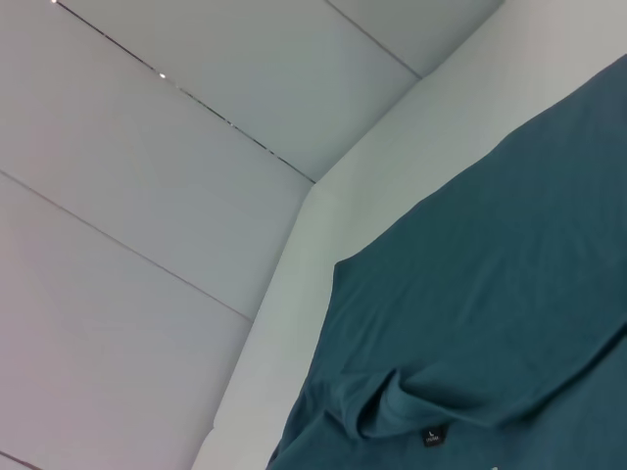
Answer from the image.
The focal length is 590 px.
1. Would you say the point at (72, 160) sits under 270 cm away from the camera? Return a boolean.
true
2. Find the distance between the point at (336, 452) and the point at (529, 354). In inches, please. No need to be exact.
9 in
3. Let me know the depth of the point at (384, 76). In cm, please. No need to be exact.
109 cm
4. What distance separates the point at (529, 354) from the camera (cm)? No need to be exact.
41 cm
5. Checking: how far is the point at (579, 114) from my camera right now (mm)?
542 mm
